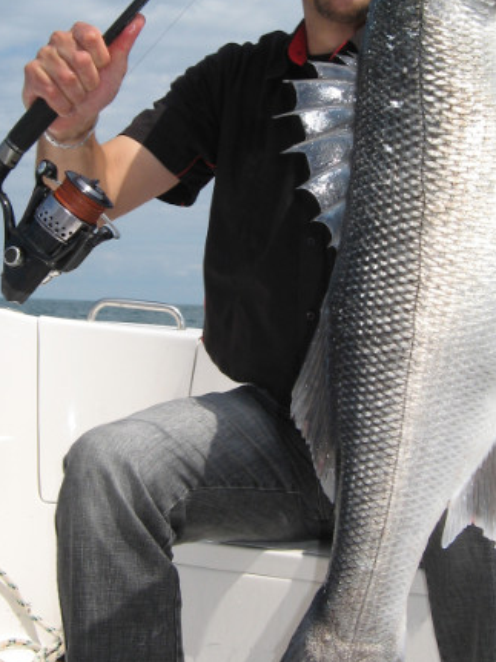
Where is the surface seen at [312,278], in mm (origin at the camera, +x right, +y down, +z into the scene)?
(175, -142, 2662)

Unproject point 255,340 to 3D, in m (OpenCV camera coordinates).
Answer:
(0.02, 0.02, 2.72)

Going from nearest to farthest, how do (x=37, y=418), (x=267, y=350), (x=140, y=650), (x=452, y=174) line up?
(x=452, y=174)
(x=140, y=650)
(x=267, y=350)
(x=37, y=418)

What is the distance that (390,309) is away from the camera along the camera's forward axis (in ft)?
6.19

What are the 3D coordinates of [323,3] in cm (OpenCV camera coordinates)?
(23, -101, 298)

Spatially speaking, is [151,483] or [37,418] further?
[37,418]

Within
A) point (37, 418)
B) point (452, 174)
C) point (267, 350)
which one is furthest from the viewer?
point (37, 418)

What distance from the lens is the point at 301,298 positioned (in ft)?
8.75

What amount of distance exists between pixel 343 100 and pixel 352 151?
0.18 metres

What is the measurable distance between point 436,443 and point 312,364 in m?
0.32

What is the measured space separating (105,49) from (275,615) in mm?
1465

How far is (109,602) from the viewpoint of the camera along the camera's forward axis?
216cm

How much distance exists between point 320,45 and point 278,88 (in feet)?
0.68

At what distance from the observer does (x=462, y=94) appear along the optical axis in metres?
1.82

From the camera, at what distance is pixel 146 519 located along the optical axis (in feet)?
7.36

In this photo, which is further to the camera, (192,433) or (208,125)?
(208,125)

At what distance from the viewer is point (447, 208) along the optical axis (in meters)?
1.82

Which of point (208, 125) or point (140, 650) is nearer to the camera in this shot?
point (140, 650)

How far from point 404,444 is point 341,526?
21cm

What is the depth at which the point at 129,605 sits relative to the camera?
2.17 m

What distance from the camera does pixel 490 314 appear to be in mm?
1835

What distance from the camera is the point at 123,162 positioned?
307cm

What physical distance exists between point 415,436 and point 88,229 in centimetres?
120
